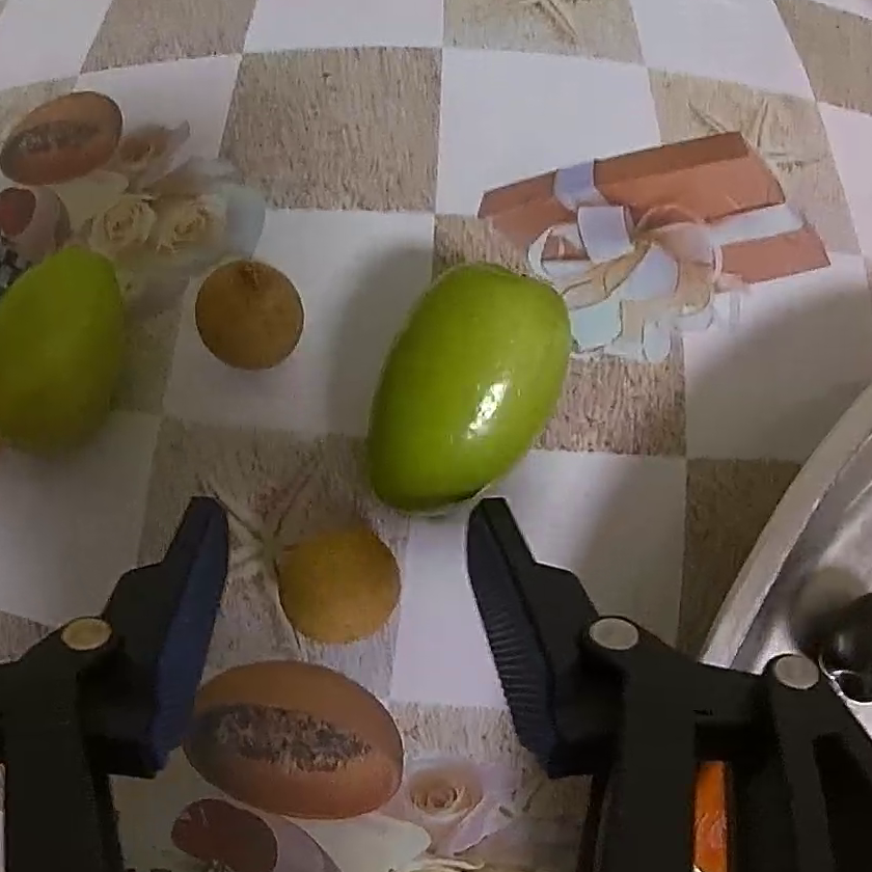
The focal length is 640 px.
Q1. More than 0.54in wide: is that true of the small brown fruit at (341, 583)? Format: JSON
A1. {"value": true}

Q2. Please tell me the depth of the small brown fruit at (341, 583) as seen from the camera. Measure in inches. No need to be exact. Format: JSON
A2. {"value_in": 5}

